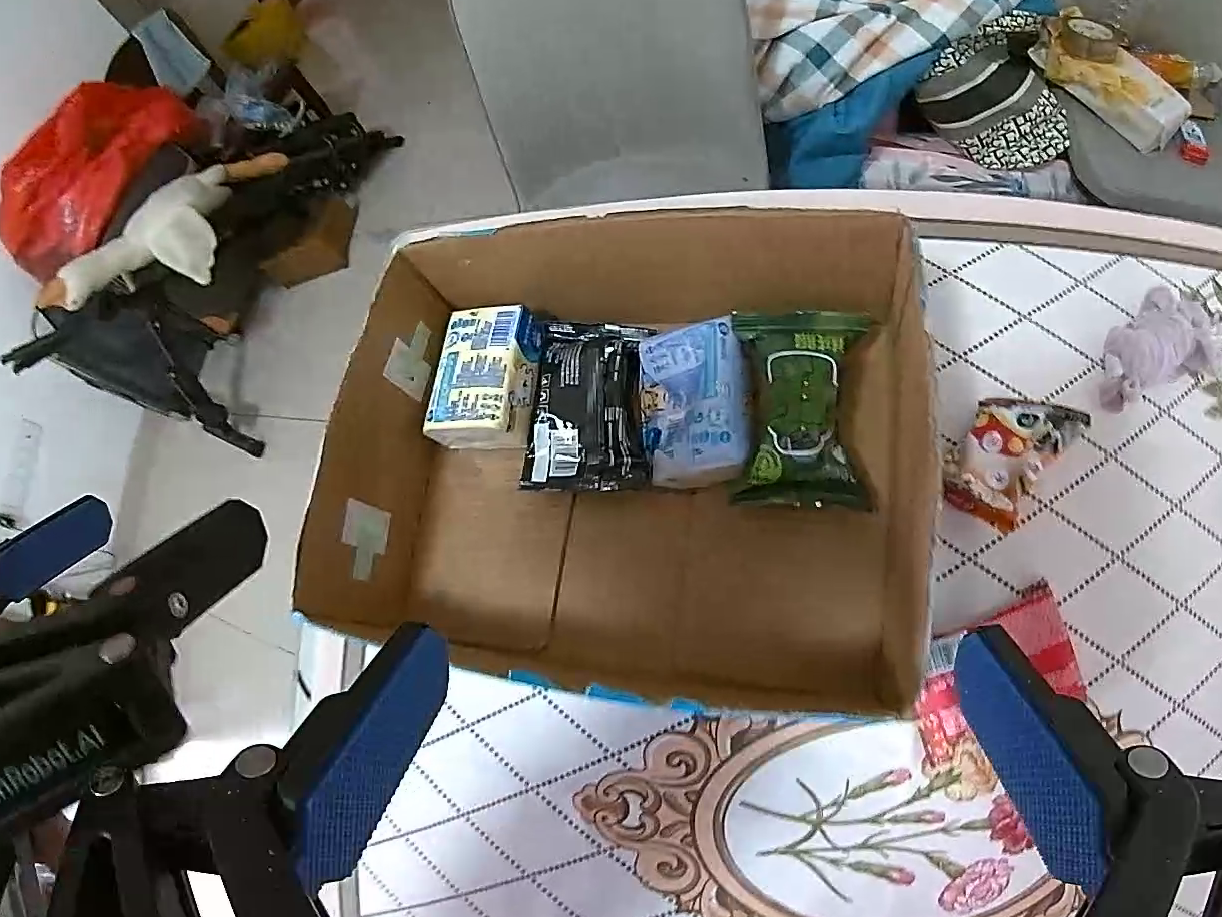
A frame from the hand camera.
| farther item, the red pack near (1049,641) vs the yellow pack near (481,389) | yellow pack |
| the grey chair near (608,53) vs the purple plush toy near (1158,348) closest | purple plush toy |
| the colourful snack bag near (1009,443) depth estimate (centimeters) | 31 |
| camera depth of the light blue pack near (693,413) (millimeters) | 354 |
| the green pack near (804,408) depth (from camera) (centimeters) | 33 |
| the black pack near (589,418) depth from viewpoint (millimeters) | 387 |
